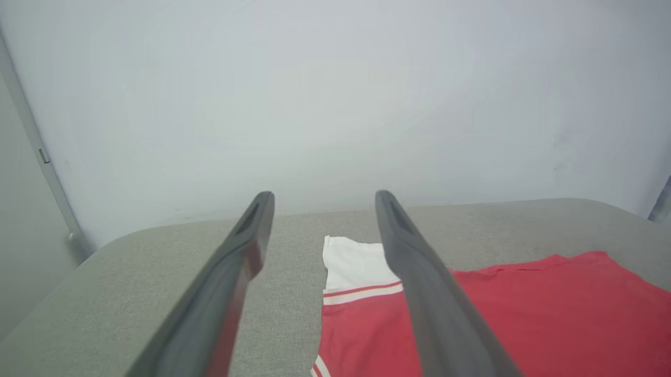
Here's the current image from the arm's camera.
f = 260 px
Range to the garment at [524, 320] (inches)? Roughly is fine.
11

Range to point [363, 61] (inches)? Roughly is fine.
23

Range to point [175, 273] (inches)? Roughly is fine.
14

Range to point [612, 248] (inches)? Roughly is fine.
16

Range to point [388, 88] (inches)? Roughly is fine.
25

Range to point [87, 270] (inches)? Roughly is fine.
15

